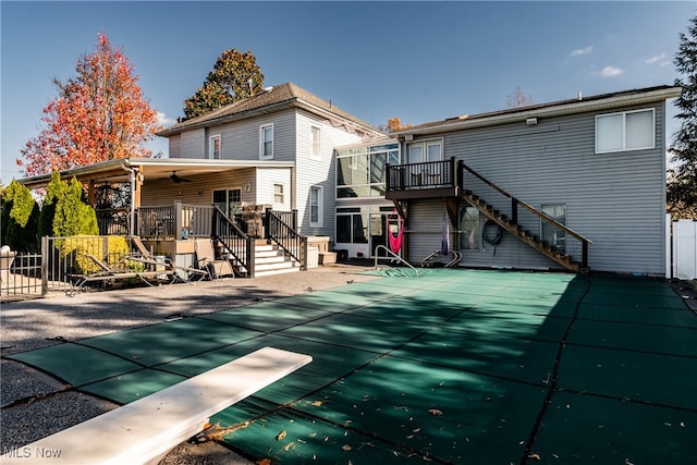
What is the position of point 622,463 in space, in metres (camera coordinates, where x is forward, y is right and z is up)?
(2.14, 1.57, -1.32)

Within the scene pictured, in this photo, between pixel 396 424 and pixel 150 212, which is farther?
pixel 150 212

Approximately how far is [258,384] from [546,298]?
6738 mm

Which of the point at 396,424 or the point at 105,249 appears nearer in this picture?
the point at 396,424

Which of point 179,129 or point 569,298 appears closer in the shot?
point 569,298

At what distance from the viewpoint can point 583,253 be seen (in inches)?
463

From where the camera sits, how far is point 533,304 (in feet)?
22.7

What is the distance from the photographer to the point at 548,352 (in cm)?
419

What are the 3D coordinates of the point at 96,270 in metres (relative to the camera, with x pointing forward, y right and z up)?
(9.83, -6.63, -1.00)

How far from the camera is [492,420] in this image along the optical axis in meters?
2.65

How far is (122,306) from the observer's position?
266 inches

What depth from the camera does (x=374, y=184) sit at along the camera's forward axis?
56.6 ft

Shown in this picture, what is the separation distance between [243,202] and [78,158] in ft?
45.9

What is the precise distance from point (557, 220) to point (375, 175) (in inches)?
304

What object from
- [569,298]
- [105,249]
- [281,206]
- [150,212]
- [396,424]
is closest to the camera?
[396,424]

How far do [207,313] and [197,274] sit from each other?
5.24 metres

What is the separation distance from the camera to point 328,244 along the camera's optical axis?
1736 cm

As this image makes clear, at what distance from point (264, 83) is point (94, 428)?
37515 mm

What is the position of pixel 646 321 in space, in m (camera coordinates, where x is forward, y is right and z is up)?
(5.58, 4.45, -1.33)

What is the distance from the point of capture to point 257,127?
1769 cm

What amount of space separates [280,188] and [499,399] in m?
14.1

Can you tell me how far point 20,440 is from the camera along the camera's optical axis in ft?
7.99

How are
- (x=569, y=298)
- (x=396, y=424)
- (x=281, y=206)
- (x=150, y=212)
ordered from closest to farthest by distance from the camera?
(x=396, y=424) → (x=569, y=298) → (x=150, y=212) → (x=281, y=206)
